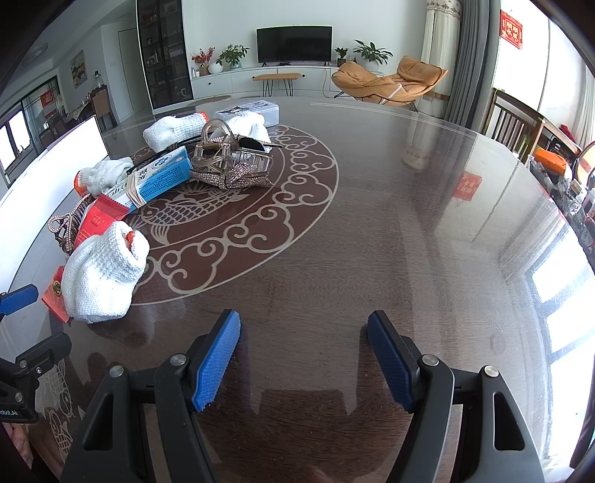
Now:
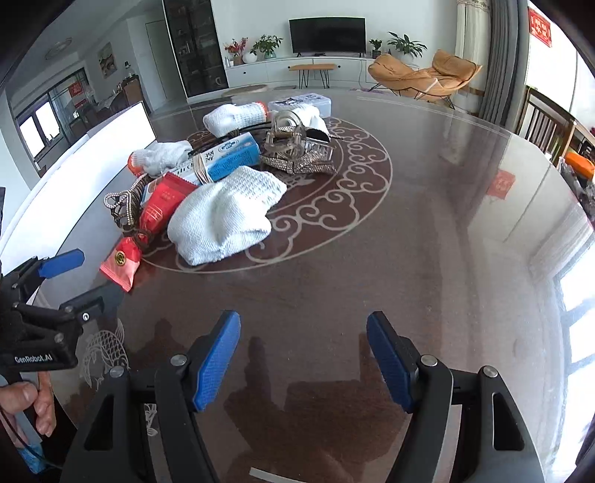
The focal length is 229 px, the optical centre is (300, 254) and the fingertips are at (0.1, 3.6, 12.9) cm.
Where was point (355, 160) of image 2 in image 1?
[297, 170]
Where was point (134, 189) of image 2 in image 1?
[75, 212]
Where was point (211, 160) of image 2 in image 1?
[143, 179]
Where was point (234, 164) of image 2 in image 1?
[164, 182]
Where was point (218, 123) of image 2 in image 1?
[157, 137]
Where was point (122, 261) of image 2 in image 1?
[59, 291]
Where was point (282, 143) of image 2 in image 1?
[211, 156]
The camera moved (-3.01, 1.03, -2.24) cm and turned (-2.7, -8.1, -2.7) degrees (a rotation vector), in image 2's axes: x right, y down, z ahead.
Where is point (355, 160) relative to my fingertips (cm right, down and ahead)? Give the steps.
Same point in image 1: (297, 170)
Lens distortion: too large to triangulate
Estimated depth ≈ 24.1 cm
Right of the camera ≈ 6.3 cm
Down from the camera ≈ -10.8 cm
From the fingertips = (right, down, depth) - fingertips = (6.3, -10.8, 24.1) - (0.1, 3.6, 12.9) = (6.2, -14.4, 11.2) cm
Between the fingers? no
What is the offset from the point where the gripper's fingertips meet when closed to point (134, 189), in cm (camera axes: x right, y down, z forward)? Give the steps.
Same point in image 1: (75, 212)
Lens distortion: too large to triangulate
Estimated depth ≈ 22.2 cm
Right of the camera ≈ -20.9 cm
Down from the camera ≈ -8.2 cm
From the fingertips = (right, down, depth) - fingertips = (-20.9, -8.2, 22.2) - (0.1, 3.6, 12.9) = (-21.0, -11.8, 9.3) cm
Between the fingers? no
